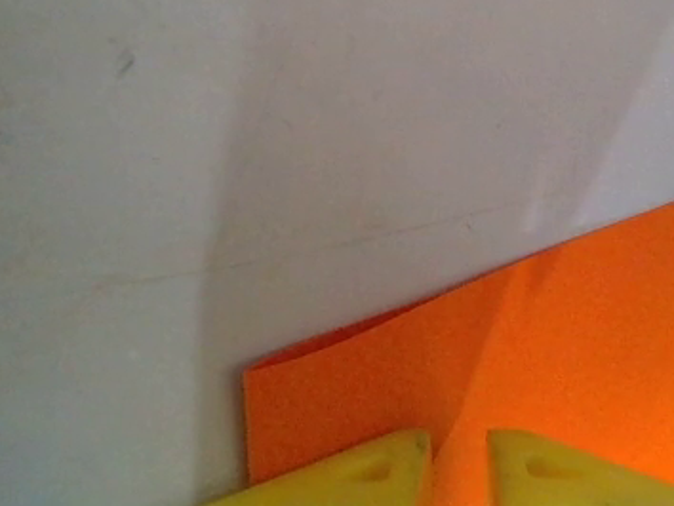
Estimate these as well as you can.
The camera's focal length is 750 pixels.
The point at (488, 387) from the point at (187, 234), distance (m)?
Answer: 0.049 m
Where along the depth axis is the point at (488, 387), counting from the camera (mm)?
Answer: Roughly 100 mm from the viewpoint.
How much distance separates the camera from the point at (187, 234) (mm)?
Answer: 71 mm from the camera.
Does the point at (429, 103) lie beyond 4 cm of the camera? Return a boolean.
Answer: True
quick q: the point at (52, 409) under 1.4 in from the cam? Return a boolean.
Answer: False
